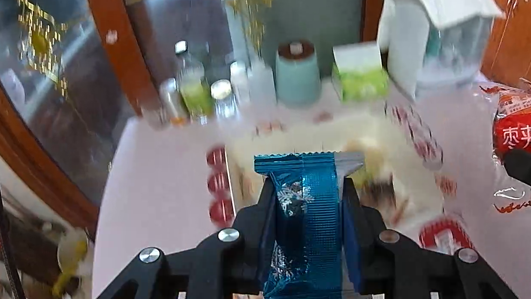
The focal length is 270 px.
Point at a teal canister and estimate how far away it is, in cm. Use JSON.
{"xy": [297, 74], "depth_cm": 60.2}
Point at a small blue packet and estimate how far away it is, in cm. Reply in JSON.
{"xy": [304, 275], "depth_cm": 9.7}
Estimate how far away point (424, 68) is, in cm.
57.1
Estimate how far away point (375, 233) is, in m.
0.08
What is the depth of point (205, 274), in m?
0.06
